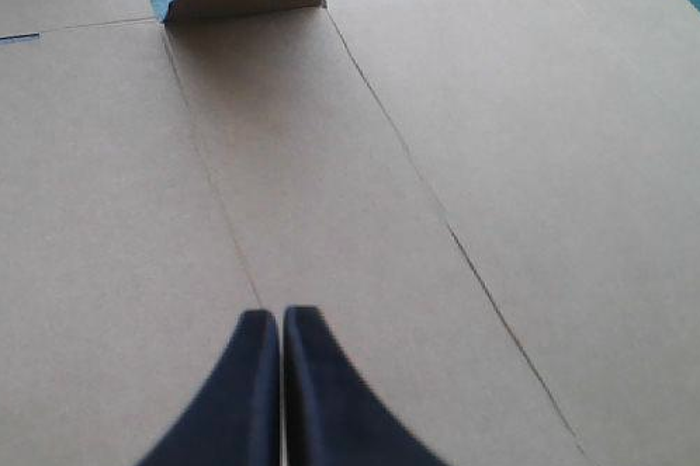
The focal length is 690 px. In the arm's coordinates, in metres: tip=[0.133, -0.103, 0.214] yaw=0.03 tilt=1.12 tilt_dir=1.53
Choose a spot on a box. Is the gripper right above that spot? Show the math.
Box: at (42, 228)
Going straight down, the gripper lands: below the image
Error right in the image ≈ -0.089 m
Error up in the image ≈ 0.149 m
Image right, in the arm's axes = (cos(yaw), sin(yaw)) = (cos(0.03), sin(0.03)) = (1.000, 0.030)
Image up, in the arm's axes = (-sin(yaw), cos(yaw)) = (-0.030, 1.000)
Move = error right · image right + error up · image up = -0.089 · (1.000, 0.030) + 0.149 · (-0.030, 1.000) = (-0.093, 0.146) m
New position = tip + move = (0.133, -0.103) + (-0.093, 0.146) = (0.040, 0.043) m
Distance to move = √((-0.093)² + 0.146²) = 0.173 m
Lined up (within 0.02 m)? 0.173 ≥ 0.02, so no
